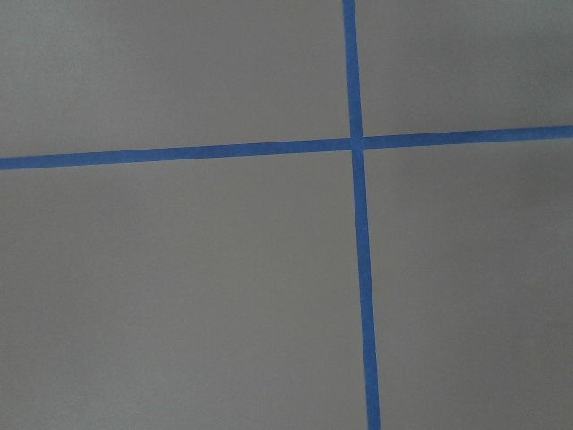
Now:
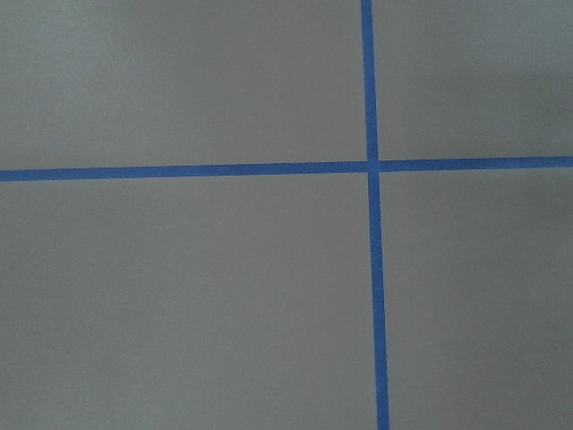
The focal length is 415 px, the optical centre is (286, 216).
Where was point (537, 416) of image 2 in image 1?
[537, 405]
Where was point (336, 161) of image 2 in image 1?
[316, 139]
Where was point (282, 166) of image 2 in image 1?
[258, 146]
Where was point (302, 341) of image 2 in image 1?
[285, 334]
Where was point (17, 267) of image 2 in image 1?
out of view
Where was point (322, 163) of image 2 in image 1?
[302, 142]
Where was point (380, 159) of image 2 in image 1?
[364, 135]
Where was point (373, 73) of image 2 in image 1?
[355, 40]
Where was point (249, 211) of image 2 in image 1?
[223, 197]
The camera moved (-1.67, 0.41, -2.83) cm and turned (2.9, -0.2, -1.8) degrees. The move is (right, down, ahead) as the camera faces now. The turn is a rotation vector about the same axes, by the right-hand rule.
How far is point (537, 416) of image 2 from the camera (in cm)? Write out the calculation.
In image 1: (537, 405)
Lens distortion: small
With the camera's turn undone = (537, 405) rotated by (-2.9, 0.2, 1.8) degrees = (539, 440)
Disparity in y = 440 - 416 = 24 px
Pixels from centre = 440 - 216 = 224 px
Depth = (focal length × move down - pixels from centre × move ahead) / disparity = (415 × 0.41 - 224 × (-2.83)) / 24 = (170.15 - (-633.92)) / 24 = 804.07 / 24 = 33.5 cm
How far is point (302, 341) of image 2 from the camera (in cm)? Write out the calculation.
In image 1: (285, 334)
Lens distortion: small
With the camera's turn undone = (285, 334) rotated by (-2.9, 0.2, 1.8) degrees = (282, 357)
Disparity in x = 282 - 302 = -20 px
Pixels from centre = 282 - 286 = -4 px
Depth = (focal length × move right - pixels from centre × move ahead) / disparity = (415 × (-1.67) - (-4) × (-2.83)) / (-20) = (-693.05 - 11.32) / (-20) = -704.37 / (-20) = 35.2 cm
